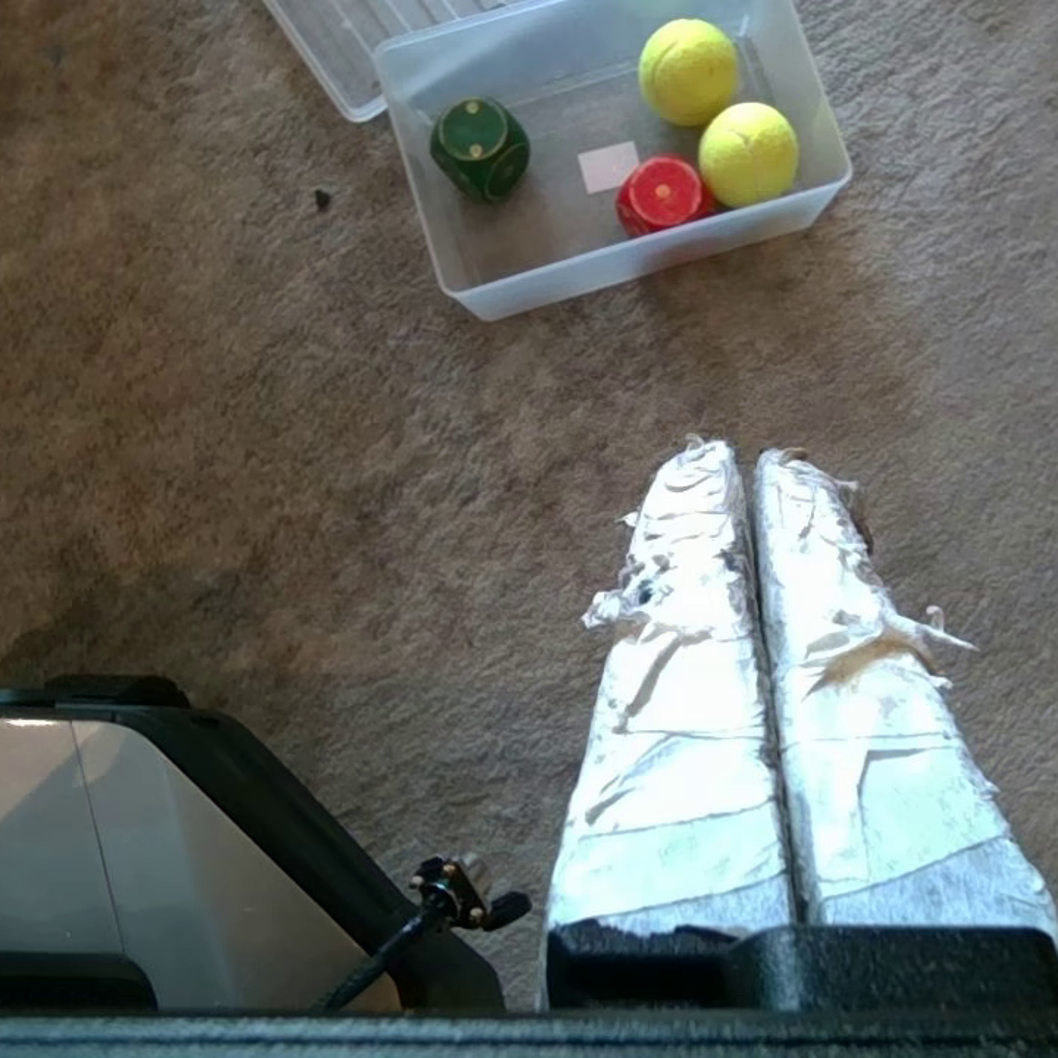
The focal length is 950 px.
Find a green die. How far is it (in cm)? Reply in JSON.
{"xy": [481, 146], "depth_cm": 60.6}
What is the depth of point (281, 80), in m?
0.671
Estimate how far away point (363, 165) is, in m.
0.662
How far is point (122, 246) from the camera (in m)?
0.656
